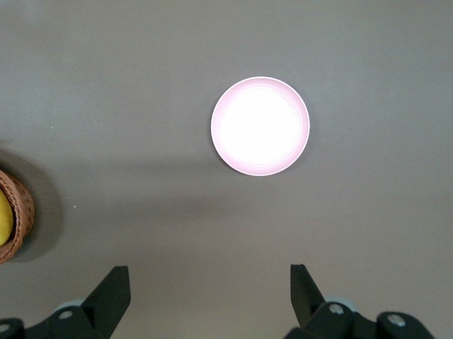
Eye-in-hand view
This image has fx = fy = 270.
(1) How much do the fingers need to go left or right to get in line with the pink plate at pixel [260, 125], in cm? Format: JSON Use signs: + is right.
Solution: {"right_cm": 8.2}
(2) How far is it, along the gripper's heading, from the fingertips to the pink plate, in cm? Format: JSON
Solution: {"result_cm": 41.7}
